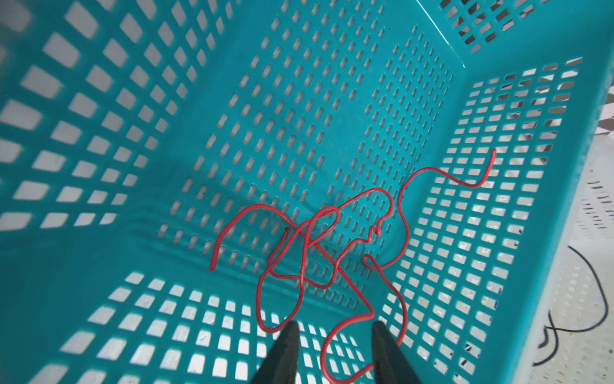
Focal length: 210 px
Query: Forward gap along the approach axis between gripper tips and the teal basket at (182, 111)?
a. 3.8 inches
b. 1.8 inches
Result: a. 3.8 inches
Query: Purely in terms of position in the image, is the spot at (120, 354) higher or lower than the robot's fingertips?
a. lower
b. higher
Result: a. lower
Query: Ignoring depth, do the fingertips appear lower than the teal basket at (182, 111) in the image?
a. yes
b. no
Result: a. yes
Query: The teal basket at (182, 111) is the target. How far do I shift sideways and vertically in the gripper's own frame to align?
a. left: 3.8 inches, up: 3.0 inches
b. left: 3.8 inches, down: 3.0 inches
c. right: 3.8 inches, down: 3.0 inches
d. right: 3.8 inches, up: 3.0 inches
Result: a. left: 3.8 inches, up: 3.0 inches
